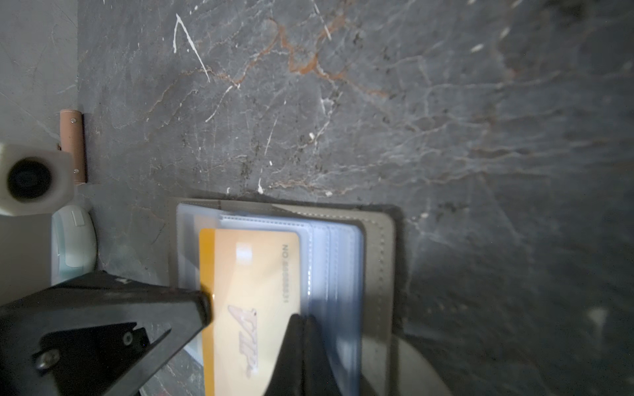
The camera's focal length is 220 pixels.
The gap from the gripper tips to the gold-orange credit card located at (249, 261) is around 3.7 centimetres.
